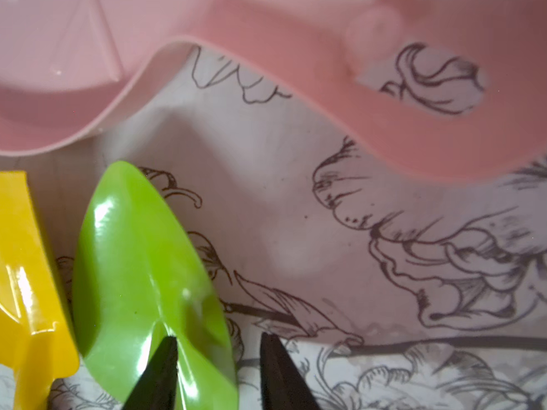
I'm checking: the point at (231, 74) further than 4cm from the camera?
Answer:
yes
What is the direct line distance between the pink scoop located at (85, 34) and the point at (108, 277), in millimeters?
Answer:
approx. 82mm
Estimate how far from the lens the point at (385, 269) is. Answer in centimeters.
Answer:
approx. 10.1cm
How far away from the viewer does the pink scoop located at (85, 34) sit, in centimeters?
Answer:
approx. 8.6cm
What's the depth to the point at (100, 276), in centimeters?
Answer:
approx. 9.7cm
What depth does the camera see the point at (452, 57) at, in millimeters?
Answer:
approx. 88mm
